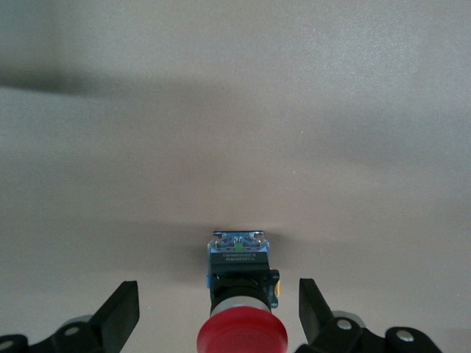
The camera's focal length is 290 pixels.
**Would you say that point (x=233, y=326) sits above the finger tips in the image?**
No.

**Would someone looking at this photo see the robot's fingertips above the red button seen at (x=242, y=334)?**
Yes.

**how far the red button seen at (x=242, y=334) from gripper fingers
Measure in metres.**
0.045 m.

